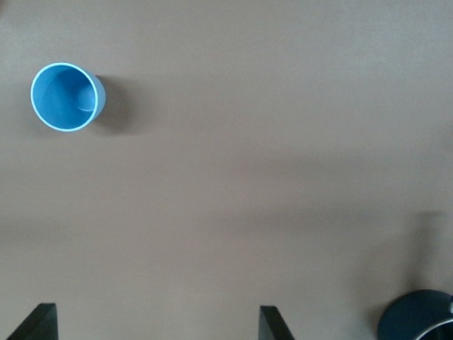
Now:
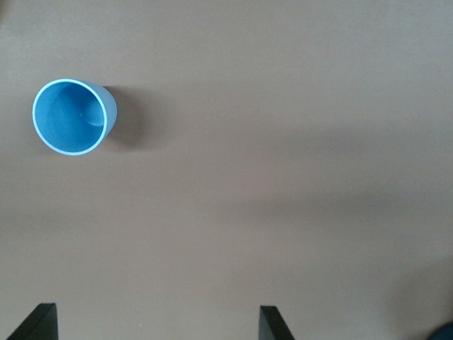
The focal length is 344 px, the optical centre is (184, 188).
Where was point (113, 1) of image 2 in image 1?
out of view
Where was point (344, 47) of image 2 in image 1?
[306, 45]
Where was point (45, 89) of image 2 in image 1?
[43, 71]
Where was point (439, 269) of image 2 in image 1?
[393, 246]
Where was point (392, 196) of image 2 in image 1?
[351, 178]
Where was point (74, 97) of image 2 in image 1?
[67, 83]
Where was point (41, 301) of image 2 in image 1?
[29, 280]
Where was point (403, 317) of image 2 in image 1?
[364, 291]
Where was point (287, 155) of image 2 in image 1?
[258, 141]
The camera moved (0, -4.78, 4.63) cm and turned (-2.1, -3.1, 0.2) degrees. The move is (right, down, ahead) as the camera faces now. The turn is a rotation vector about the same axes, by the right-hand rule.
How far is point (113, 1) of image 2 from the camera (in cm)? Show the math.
In image 1: out of view, so can't triangulate
Depth by eye ~ 41.3 cm
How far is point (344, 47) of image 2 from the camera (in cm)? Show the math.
In image 1: (306, 45)
Lens distortion: small
With the camera's turn undone = (306, 45) rotated by (2.1, 3.1, -0.2) degrees = (329, 26)
Shift in y = 26 - 47 = -21 px
Pixels from centre = 26 - 188 = -162 px
Depth = (focal length * move down - pixels from centre * move ahead) / shift = (344 * (-4.78) - (-162) * 4.63) / (-21) = (-1644.32 - (-750.06)) / (-21) = -894.26 / (-21) = 42.6 cm
